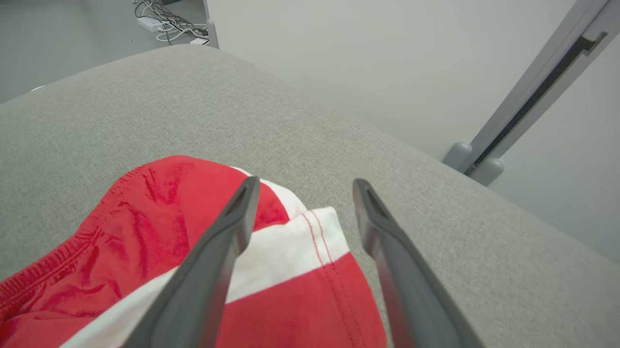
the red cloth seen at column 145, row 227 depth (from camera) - 18.1 centimeters
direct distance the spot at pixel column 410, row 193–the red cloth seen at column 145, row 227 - 25.1 centimeters
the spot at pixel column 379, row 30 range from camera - 51.3 centimeters
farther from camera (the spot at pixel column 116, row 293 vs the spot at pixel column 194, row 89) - The spot at pixel column 194, row 89
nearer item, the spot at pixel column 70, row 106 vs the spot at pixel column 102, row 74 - The spot at pixel column 70, row 106
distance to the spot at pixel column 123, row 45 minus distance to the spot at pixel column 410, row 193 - 104.4 centimeters
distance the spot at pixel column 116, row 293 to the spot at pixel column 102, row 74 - 38.5 centimeters
